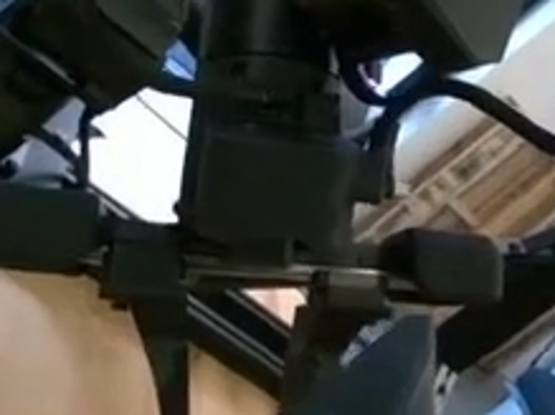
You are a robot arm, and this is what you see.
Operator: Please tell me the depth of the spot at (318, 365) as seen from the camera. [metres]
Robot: ~0.311 metres
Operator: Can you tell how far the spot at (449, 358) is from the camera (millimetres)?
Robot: ~644 millimetres
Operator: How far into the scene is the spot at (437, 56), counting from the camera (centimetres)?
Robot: ~27.2 centimetres
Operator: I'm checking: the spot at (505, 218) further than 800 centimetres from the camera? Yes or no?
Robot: no
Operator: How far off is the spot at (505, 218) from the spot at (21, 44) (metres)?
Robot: ~3.279 metres
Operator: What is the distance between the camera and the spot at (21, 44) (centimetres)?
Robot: ~49.4 centimetres
